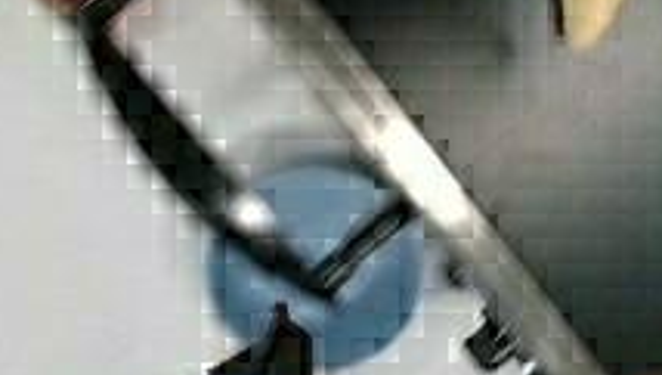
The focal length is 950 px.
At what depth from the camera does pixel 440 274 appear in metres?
0.47

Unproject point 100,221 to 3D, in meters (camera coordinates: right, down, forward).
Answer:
(-0.115, 0.017, 0.480)

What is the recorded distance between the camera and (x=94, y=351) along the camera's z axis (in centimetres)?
47.2

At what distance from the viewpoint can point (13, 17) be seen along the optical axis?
496mm

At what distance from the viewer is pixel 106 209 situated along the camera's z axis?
0.48 meters

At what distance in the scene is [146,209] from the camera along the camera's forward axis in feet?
1.57

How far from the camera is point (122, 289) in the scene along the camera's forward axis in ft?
1.56

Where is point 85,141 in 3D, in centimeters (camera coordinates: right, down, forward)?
(-12.5, -2.4, 48.7)

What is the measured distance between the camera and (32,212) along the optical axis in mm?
484

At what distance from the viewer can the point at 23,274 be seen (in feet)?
1.58

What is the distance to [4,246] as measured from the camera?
0.48 meters

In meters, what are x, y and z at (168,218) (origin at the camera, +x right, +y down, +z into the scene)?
(-0.081, 0.015, 0.479)
